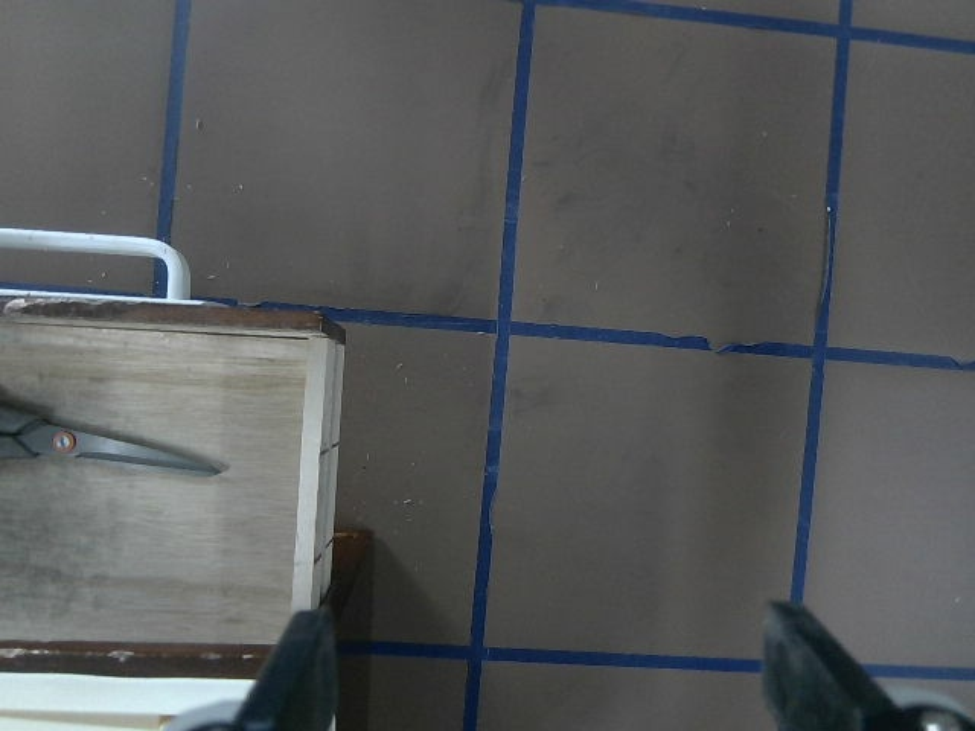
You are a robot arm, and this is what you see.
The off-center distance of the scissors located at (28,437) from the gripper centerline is 0.255 metres to the left.
